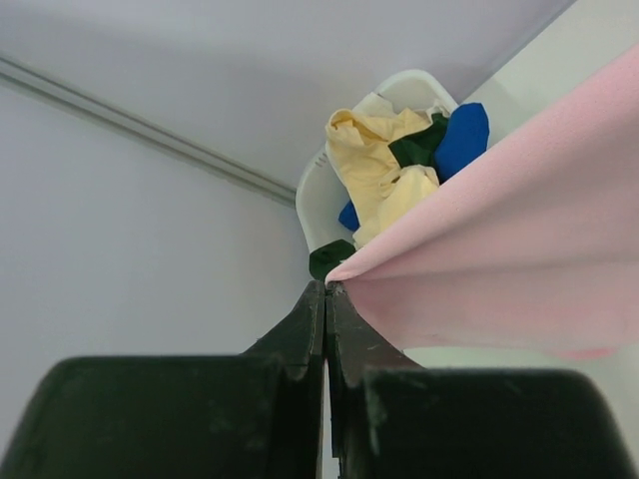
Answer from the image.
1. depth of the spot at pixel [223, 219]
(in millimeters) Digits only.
659
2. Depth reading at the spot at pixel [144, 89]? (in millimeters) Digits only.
599
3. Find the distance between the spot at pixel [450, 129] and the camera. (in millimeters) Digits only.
543
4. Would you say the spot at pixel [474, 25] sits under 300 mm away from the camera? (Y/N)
N
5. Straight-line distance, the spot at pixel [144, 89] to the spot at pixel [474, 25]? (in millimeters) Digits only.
542
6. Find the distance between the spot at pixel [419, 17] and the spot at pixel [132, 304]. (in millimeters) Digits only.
590
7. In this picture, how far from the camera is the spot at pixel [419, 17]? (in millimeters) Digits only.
610
